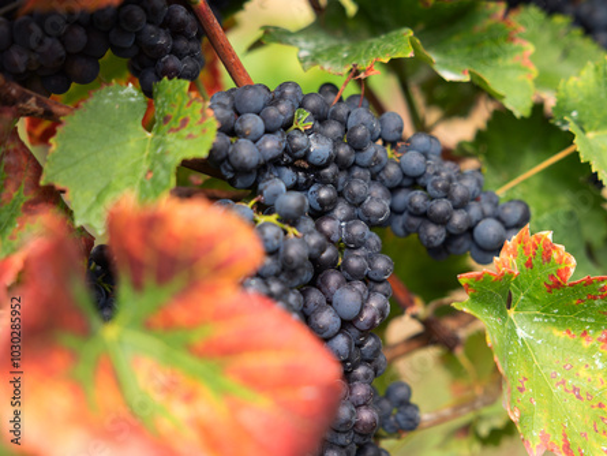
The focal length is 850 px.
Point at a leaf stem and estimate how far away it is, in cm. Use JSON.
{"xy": [461, 408], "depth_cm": 51.6}
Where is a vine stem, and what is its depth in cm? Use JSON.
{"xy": [428, 321], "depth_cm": 46.5}
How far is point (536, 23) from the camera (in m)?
0.49
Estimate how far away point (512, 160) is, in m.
0.49
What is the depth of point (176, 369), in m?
0.27
